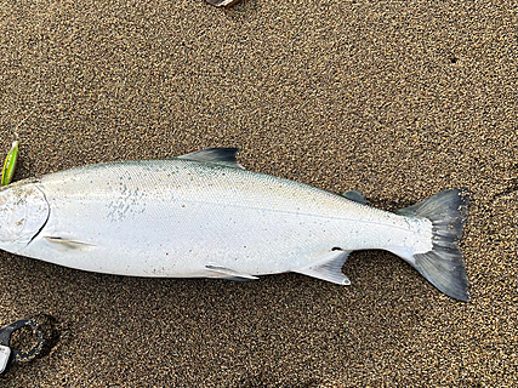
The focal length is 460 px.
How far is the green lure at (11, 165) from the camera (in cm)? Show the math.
Endpoints: (16, 140), (5, 185)
Physical span ≈ 5.4 cm
Span in the image = sqrt((16 - 5)^2 + (185 - 140)^2) = 46 px
Distance from the camera = focal length * physical span / span in the image = 460 * 5.4 / 46 = 54.0 cm
